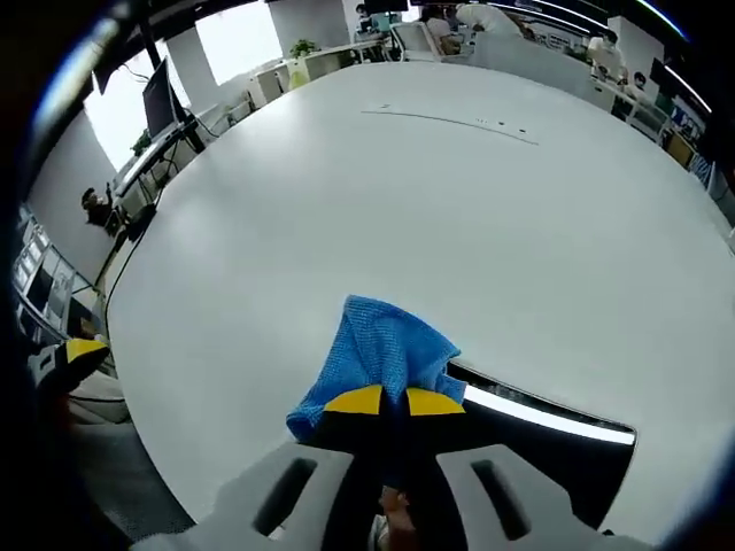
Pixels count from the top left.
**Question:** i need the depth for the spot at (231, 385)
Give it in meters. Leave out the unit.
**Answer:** 0.148

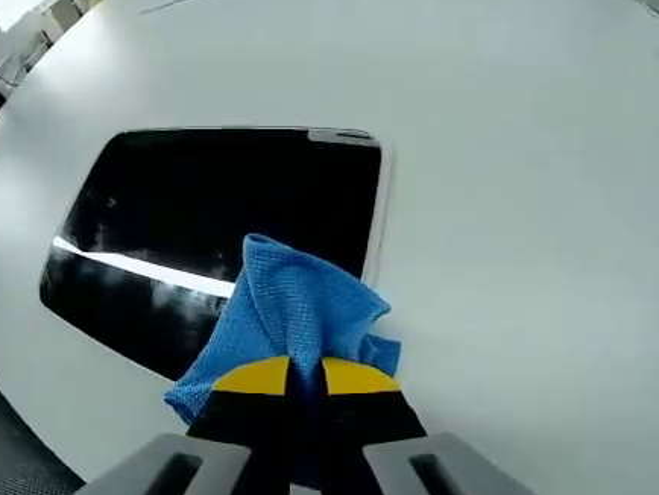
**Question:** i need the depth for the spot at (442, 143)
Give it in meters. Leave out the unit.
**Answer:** 0.177

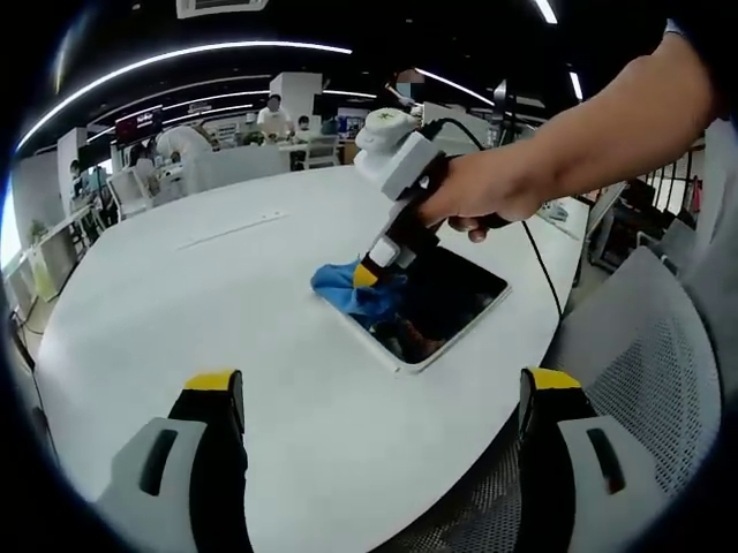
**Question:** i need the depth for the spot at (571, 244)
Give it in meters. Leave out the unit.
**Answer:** 0.550

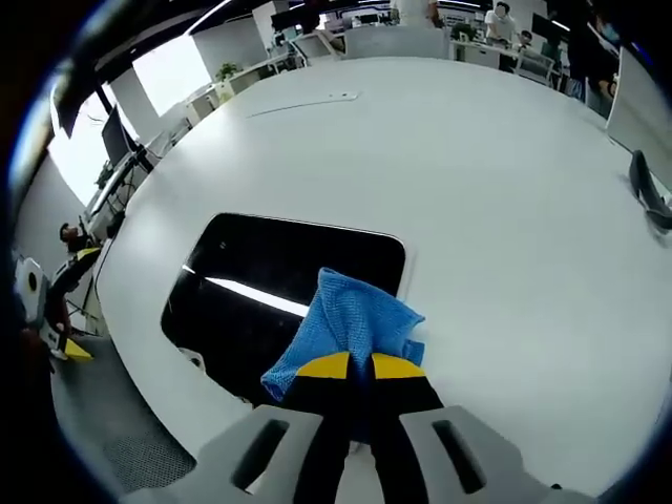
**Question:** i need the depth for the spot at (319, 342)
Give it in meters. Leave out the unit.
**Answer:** 0.116

